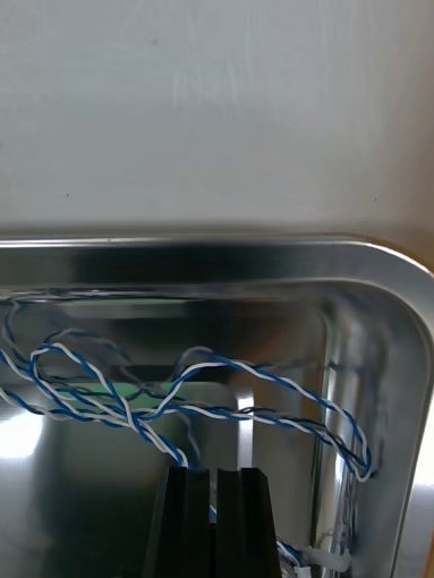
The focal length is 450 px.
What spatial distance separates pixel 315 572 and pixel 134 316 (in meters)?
0.124

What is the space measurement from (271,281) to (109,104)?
6.4 cm

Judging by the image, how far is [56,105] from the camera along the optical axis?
116mm

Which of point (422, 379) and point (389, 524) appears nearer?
point (422, 379)

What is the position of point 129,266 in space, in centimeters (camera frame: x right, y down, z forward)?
(-2.0, -0.5, 10.1)

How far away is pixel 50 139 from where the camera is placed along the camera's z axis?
0.119 m

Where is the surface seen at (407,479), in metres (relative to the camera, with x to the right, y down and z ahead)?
(0.054, 0.054, 0.129)

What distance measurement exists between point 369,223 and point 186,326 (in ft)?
0.208

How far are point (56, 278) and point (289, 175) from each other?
0.222 ft

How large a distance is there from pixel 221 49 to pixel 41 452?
5.65 inches

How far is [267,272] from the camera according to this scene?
0.102 meters

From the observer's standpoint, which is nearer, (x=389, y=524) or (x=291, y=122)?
(x=291, y=122)

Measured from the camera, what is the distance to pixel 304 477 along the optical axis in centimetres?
16.5

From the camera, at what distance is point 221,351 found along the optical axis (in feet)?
0.474

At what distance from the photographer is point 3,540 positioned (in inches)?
6.96

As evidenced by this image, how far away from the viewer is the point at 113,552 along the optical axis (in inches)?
7.10

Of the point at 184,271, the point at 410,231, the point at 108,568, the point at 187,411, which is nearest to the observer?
the point at 184,271

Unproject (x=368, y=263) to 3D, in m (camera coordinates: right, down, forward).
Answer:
(0.035, -0.006, 0.102)

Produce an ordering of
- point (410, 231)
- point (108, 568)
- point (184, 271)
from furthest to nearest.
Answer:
point (108, 568) → point (410, 231) → point (184, 271)

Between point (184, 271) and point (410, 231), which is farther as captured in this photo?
point (410, 231)

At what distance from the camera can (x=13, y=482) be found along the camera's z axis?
0.543ft

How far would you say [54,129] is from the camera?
0.118 metres
